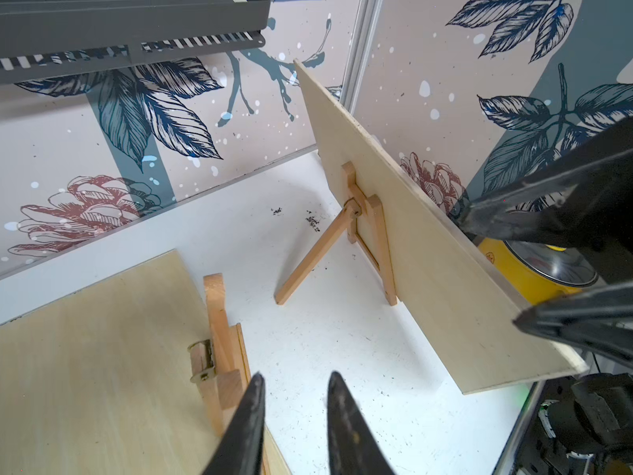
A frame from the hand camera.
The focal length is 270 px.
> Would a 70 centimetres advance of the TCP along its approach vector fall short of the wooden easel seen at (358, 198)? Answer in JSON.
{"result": false}
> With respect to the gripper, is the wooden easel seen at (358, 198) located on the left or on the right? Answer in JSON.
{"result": "right"}
